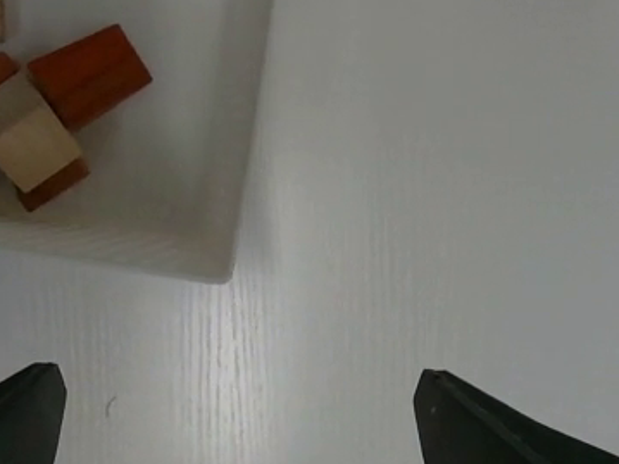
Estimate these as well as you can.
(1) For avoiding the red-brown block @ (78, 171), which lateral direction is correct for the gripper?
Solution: right
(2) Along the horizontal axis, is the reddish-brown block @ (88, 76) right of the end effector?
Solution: no
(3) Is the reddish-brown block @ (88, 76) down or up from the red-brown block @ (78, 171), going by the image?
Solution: up
